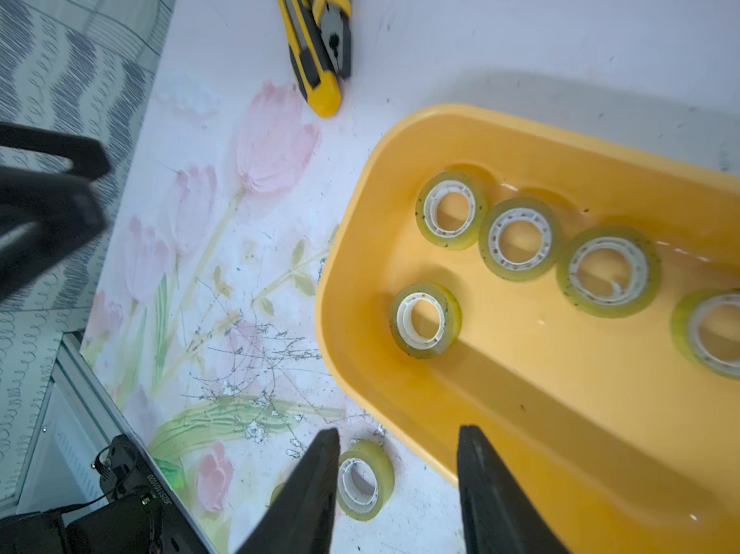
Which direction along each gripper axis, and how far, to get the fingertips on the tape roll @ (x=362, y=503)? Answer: left by 1.0 inches, then down by 6.6 inches, then forward by 3.0 inches
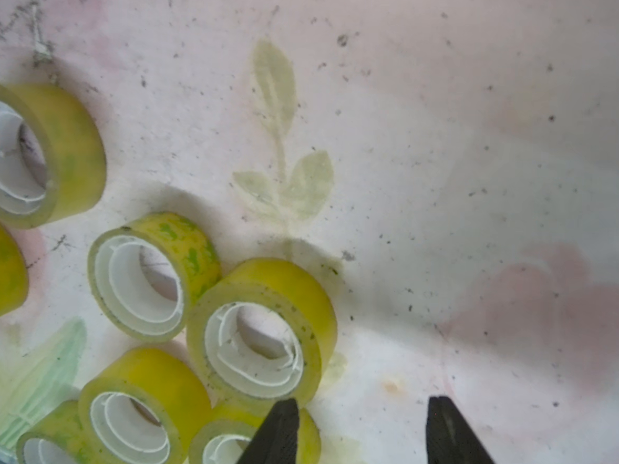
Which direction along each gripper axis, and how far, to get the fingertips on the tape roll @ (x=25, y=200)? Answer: left by 4.7 inches, then up by 1.5 inches, then forward by 2.0 inches
